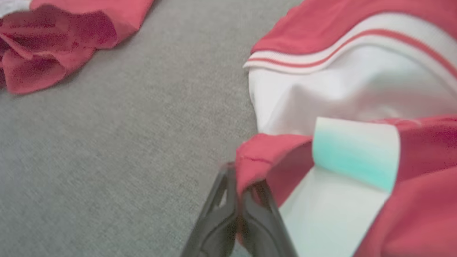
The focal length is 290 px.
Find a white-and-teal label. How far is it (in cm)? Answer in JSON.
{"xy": [352, 170], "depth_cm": 9.5}
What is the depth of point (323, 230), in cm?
8.8
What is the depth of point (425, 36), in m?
0.110
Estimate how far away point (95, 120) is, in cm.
18.0
